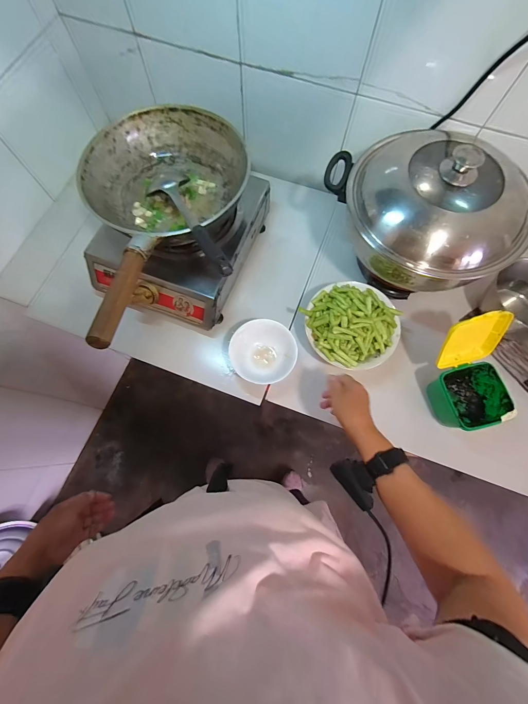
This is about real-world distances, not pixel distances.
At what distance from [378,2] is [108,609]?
32.44 inches

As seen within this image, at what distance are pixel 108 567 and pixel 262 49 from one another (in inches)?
32.92

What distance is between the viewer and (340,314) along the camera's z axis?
1.879 feet

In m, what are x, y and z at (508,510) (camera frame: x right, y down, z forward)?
(0.958, 0.623, 1.168)

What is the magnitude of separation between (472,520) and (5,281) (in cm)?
180.6

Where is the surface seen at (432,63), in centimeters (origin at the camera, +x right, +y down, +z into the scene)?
(28.7, -49.4, 50.9)

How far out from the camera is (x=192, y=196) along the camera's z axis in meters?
0.602

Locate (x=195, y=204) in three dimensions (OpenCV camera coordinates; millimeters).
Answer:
(-139, -299, 601)

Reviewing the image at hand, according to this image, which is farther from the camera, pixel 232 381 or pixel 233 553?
pixel 232 381

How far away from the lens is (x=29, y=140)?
0.647 m

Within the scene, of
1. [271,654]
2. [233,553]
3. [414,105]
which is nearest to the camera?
[271,654]

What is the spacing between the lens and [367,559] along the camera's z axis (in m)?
1.106

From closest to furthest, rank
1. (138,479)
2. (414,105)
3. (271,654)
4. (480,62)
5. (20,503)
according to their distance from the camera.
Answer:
(271,654) → (480,62) → (414,105) → (20,503) → (138,479)

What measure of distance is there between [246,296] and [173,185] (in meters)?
0.263

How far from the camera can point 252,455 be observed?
1275 mm

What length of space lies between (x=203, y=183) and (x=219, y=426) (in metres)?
0.982

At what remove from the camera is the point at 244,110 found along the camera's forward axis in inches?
26.66

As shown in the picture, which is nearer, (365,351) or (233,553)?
(233,553)

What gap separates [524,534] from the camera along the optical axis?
1.122 m

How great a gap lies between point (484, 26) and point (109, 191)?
2.188ft

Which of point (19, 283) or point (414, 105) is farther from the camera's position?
point (19, 283)

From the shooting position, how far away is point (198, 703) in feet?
0.495

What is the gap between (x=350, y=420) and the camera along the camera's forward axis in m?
0.460
